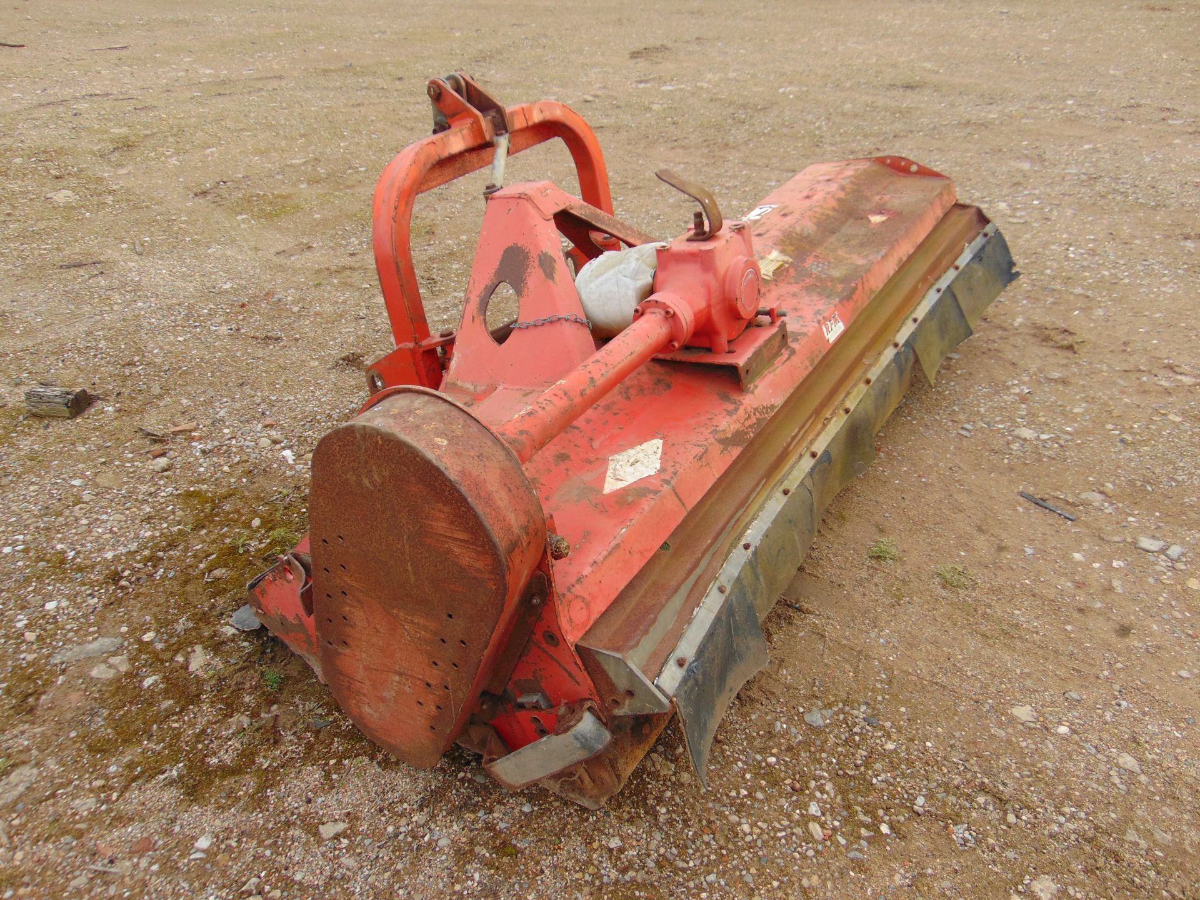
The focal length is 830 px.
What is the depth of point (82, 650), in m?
2.908
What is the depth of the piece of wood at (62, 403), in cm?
403.9
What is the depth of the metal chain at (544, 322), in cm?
278.9
